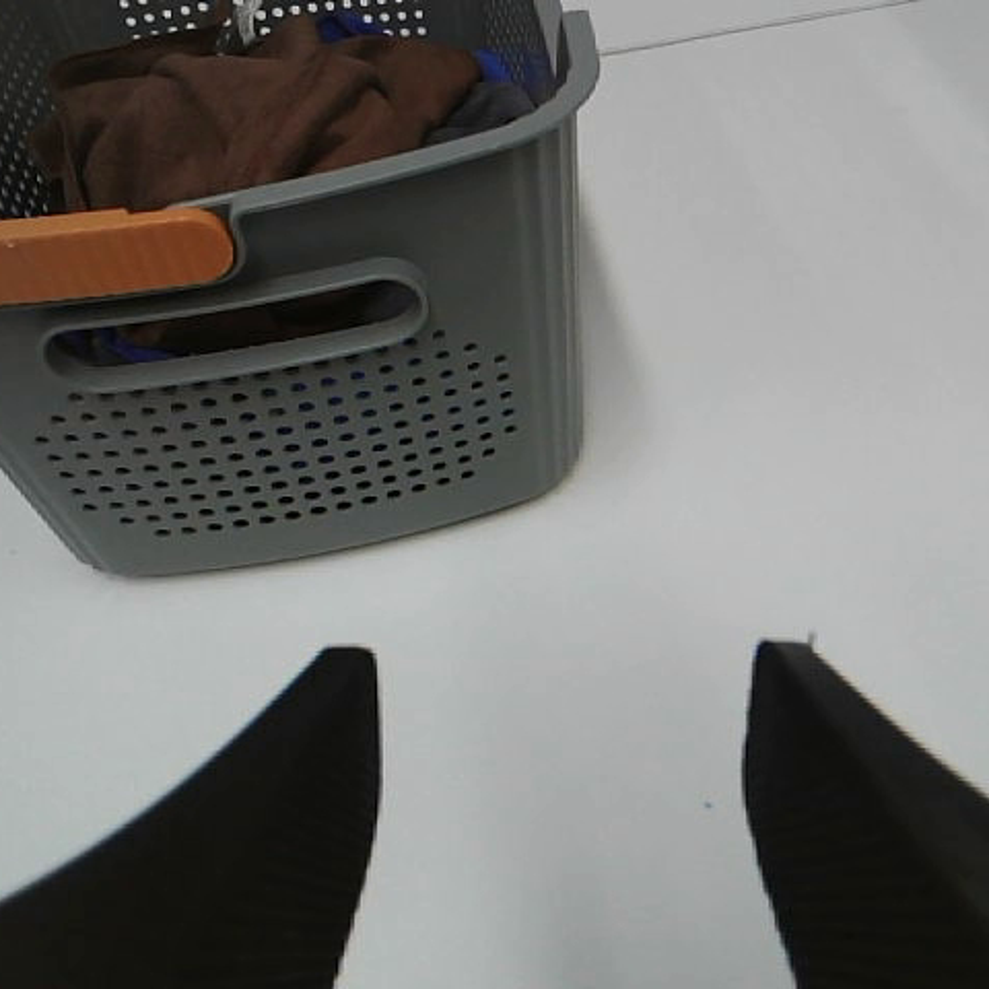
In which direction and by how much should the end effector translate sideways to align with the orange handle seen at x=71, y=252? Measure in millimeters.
left: 135
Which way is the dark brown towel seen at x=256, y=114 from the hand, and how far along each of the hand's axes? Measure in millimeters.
left: 118, up: 52, forward: 338
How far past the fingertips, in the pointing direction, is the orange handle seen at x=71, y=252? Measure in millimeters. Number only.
191
